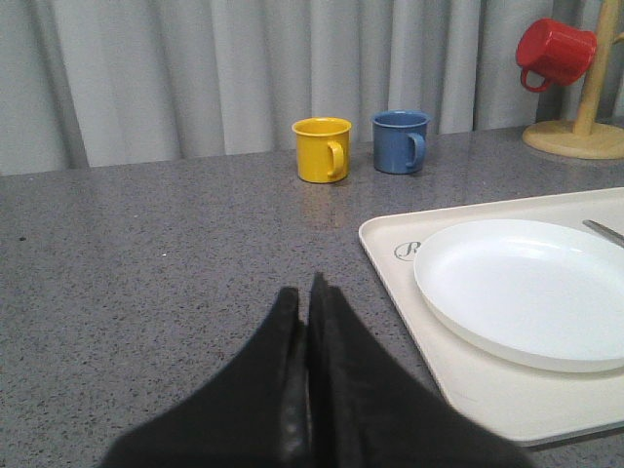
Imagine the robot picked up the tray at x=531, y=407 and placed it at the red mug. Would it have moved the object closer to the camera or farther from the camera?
Farther
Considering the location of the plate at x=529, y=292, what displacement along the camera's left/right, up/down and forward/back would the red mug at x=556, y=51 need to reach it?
138 mm left, 270 mm down and 232 mm back
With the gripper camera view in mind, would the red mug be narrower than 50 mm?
No
